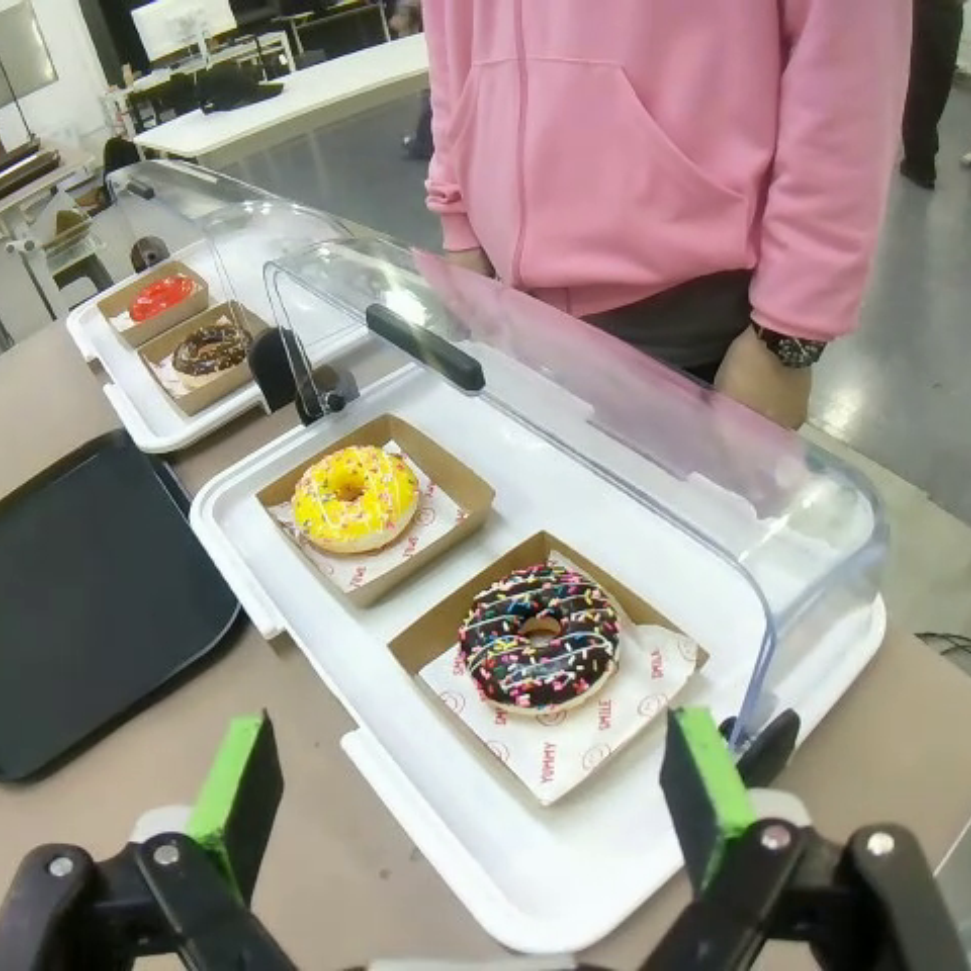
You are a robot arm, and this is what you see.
If the fingers spread to 4.4 centimeters, is the yellow donut too wide for them? (Y/N) Y
Keeping the camera still, which direction would the black tray at pixel <83, 597> have to move to be centred left-to-right in the image? Answer left or right. right
Measured against the black tray at pixel <83, 597>, does the yellow donut sit left or right in the frame? right
